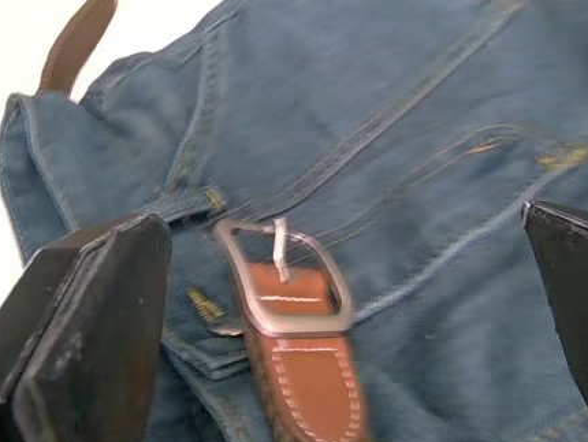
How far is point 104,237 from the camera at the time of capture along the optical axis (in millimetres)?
79

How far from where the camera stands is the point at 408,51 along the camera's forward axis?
26.9 centimetres

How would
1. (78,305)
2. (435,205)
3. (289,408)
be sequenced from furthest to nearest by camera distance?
(435,205), (289,408), (78,305)

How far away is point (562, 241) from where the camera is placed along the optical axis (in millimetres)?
87

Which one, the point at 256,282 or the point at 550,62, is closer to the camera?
the point at 256,282

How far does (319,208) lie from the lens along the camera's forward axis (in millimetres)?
220

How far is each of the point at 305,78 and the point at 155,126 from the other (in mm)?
79

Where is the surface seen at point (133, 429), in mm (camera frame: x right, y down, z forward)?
(-23, 29, 79)

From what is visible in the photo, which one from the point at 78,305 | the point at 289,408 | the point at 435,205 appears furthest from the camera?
the point at 435,205

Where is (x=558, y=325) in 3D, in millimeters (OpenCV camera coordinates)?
(45, 18, 92)

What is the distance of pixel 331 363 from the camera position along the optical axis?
14.2cm

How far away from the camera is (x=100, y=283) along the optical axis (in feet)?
0.233

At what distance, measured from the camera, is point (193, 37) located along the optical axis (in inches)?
12.20

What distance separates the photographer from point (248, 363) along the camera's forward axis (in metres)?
0.146

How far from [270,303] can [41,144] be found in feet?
0.454

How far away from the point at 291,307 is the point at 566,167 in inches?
4.80

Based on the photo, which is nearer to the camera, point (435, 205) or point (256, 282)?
point (256, 282)

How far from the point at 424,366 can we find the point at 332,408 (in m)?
0.041

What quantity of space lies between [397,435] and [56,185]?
155 millimetres

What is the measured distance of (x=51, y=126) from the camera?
0.241 metres

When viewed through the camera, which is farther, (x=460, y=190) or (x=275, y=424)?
(x=460, y=190)

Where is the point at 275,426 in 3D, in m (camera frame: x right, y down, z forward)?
(-0.004, 0.048, 0.130)

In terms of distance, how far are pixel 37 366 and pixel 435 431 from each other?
0.118m
